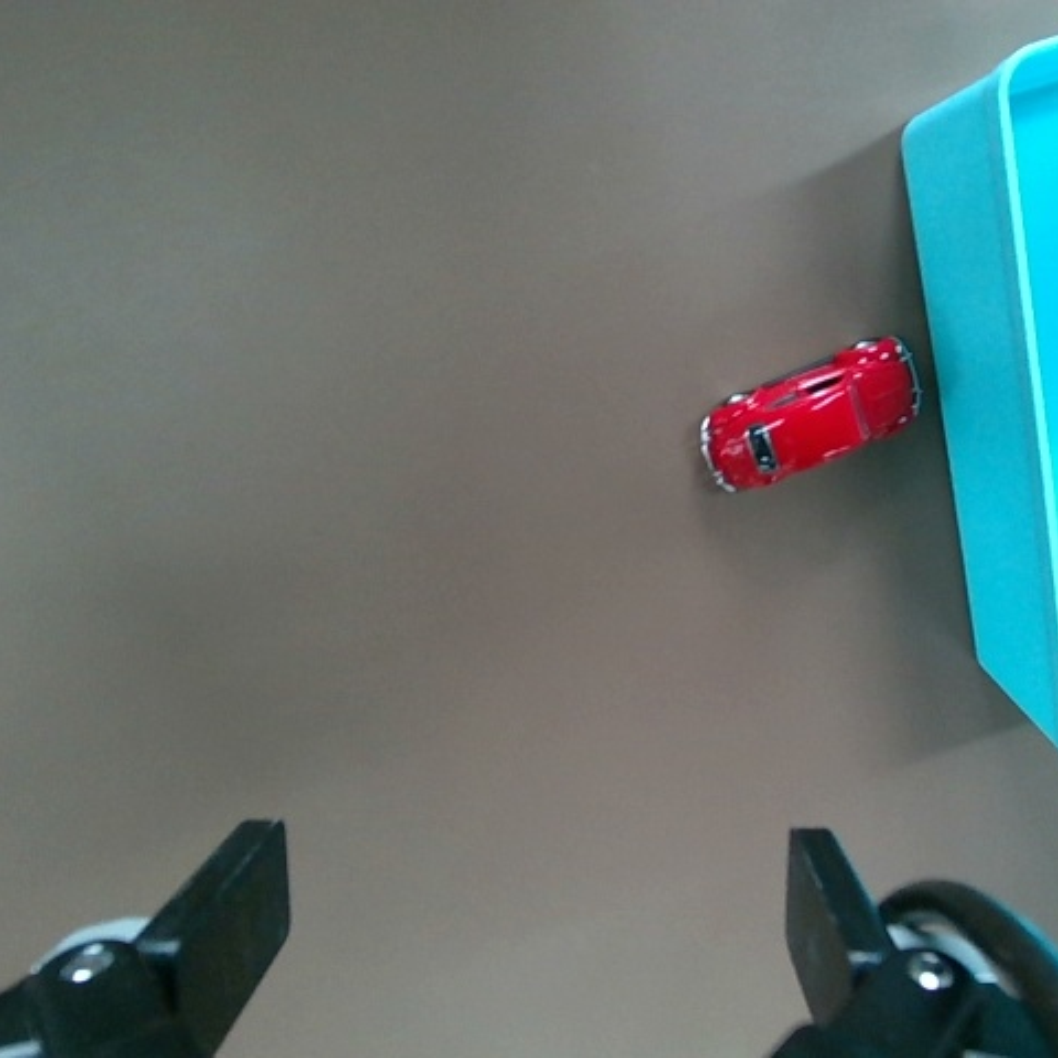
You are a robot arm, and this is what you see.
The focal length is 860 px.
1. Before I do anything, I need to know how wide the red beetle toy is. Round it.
Close to 2 in.
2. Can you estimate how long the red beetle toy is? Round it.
It comes to about 4 in.
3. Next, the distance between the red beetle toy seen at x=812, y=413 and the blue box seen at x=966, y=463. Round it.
Straight line: 3 in.
